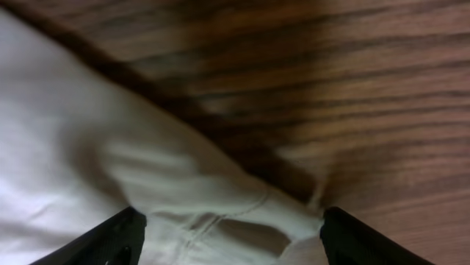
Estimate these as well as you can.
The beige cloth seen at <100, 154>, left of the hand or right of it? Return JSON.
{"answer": "left"}
